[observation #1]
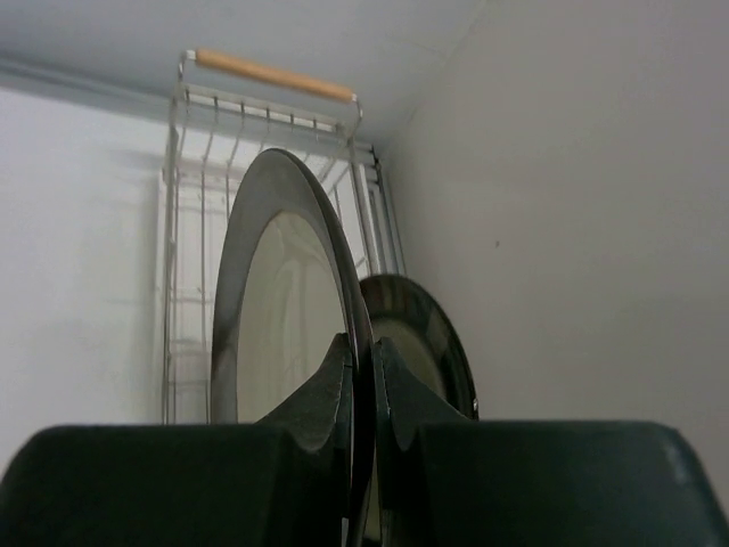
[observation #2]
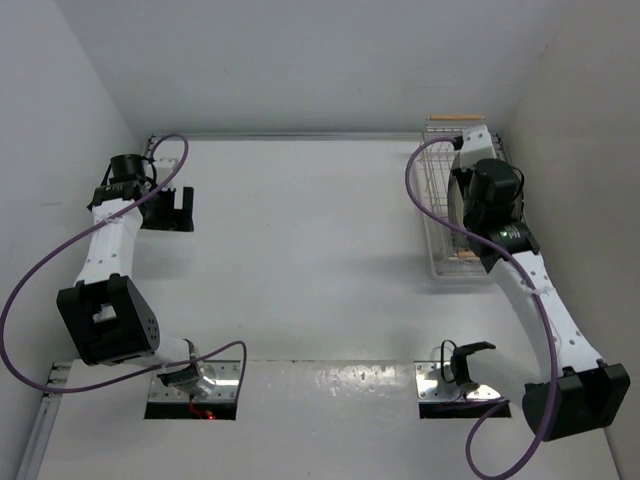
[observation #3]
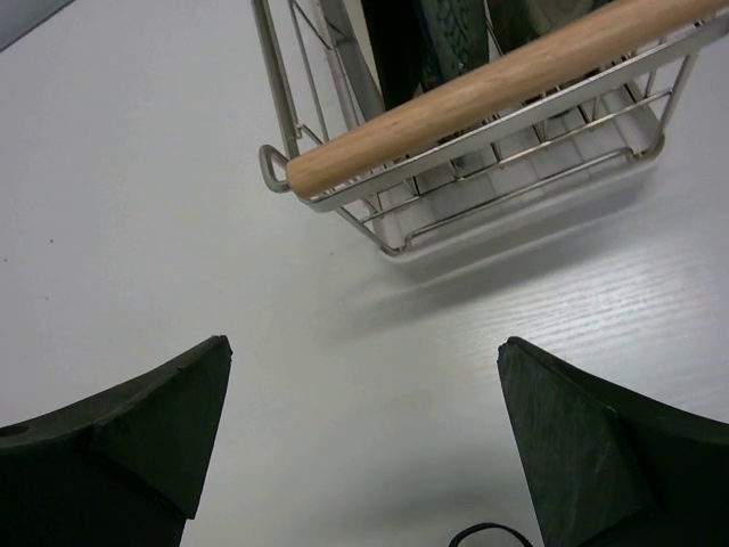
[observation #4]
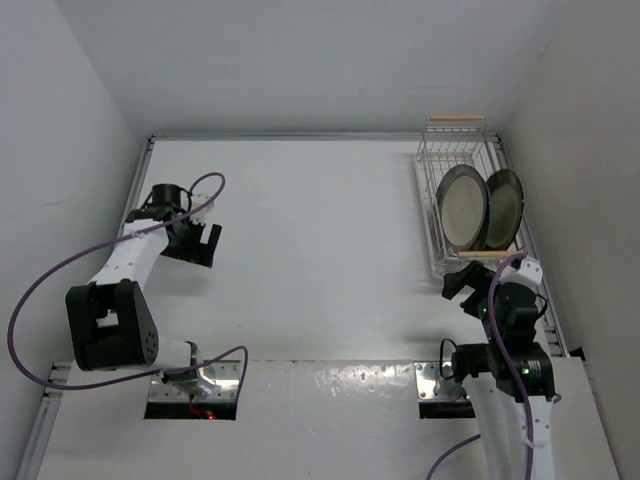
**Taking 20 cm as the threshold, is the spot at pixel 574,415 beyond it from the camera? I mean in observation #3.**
No

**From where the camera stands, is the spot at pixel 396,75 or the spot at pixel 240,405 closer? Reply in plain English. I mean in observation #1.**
It looks like the spot at pixel 240,405 is nearer.

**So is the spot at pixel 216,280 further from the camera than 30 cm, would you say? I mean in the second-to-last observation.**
Yes

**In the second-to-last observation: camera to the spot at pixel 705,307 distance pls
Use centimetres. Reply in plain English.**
Close to 24.9 cm.

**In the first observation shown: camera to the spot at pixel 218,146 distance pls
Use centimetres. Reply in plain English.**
It's 54.4 cm away.

